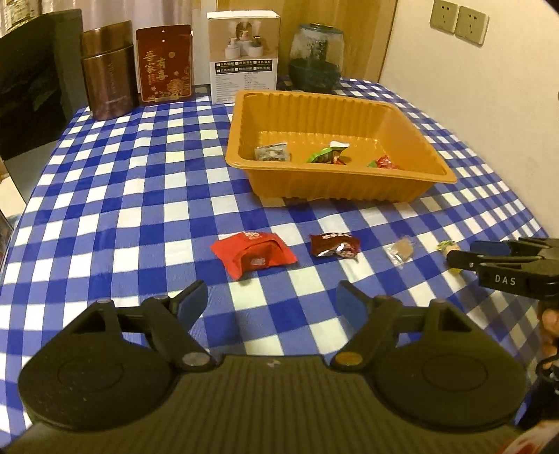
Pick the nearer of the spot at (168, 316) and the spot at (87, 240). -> the spot at (168, 316)
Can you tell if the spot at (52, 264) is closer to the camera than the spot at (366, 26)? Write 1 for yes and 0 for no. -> 1
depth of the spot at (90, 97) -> 385 mm
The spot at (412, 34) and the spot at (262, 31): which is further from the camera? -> the spot at (412, 34)
